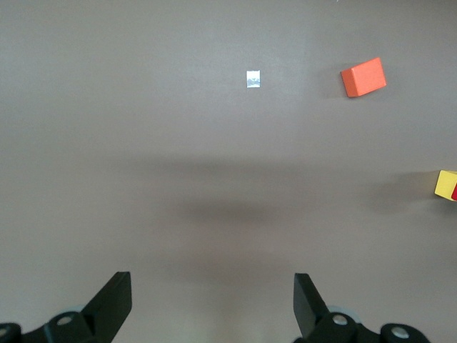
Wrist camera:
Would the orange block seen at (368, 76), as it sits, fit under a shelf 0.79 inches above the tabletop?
No

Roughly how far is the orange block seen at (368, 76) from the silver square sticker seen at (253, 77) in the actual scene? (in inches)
7.7 inches

